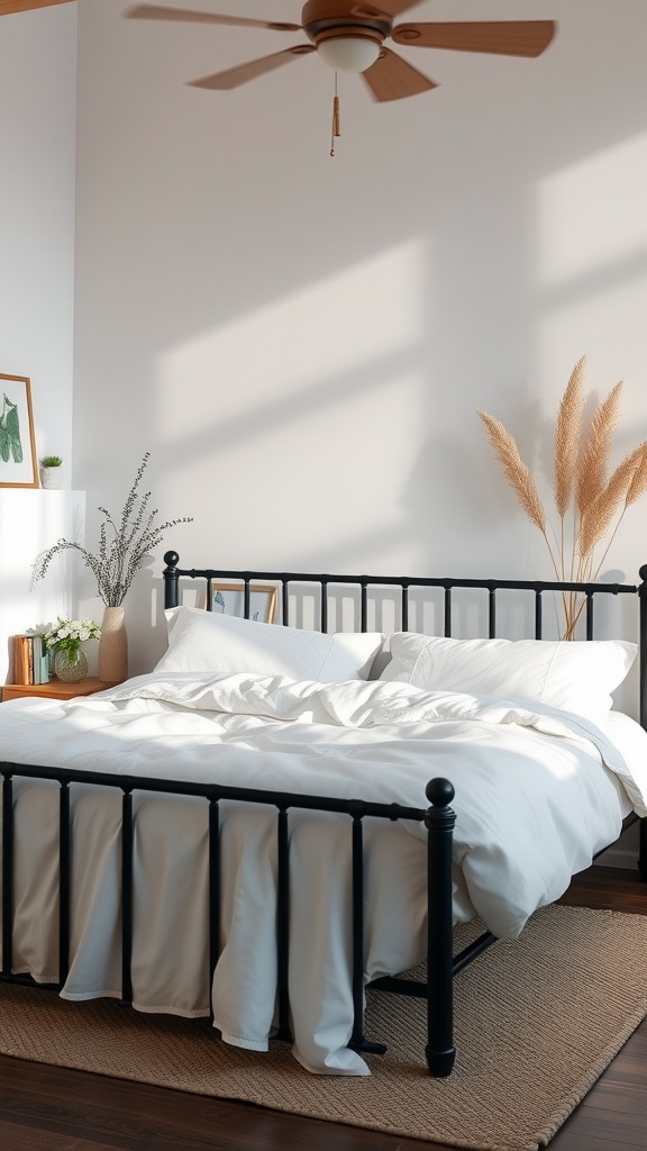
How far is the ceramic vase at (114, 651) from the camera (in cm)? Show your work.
Edges: (112, 607), (112, 686)
True size: about 32.1 cm
Size in pixels = 686 - 607 = 79 px
Focal length: about 1300 px
Depth = focal length * true size / size in pixels = 1300 * 32.1 / 79 = 528.2 cm
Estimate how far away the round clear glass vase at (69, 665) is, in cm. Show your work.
Edges: (79, 647), (79, 681)
True size: about 13.8 cm
Size in pixels = 681 - 647 = 34 px
Depth = focal length * true size / size in pixels = 1300 * 13.8 / 34 = 527.6 cm
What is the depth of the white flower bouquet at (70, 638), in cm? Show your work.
Edges: (40, 636), (99, 636)
True size: about 23.7 cm
Size in pixels = 99 - 40 = 59 px
Depth = focal length * true size / size in pixels = 1300 * 23.7 / 59 = 522.2 cm
